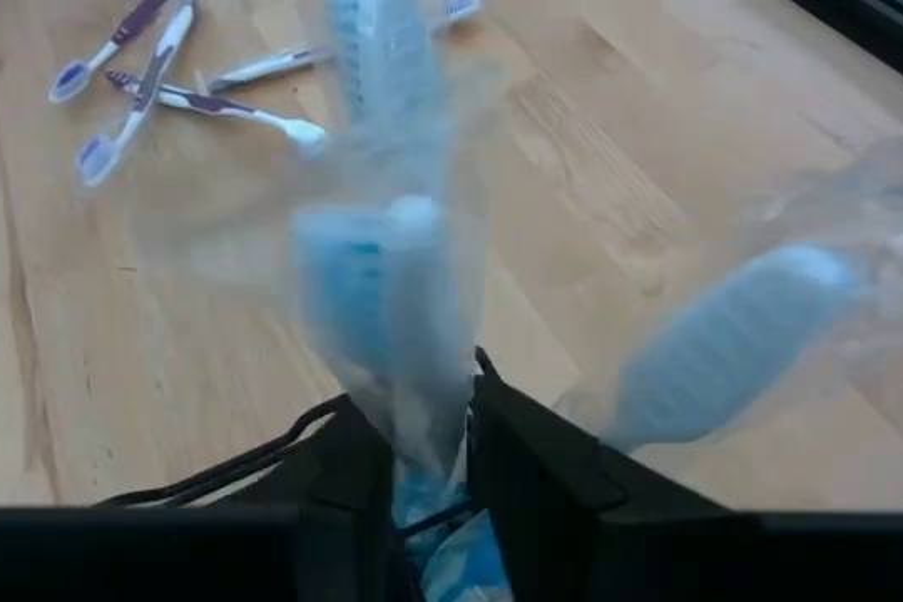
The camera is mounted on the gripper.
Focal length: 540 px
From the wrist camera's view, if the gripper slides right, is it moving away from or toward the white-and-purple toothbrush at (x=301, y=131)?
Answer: Away from
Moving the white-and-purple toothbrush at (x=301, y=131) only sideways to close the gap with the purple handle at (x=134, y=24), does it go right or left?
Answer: Left
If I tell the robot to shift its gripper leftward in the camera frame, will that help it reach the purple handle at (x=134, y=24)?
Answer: Yes
